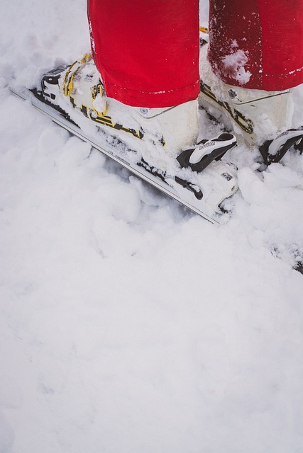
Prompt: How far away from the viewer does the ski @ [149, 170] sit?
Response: 92.4 cm

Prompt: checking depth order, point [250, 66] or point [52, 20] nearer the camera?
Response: point [250, 66]

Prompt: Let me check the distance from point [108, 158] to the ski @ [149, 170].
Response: 10.8 cm

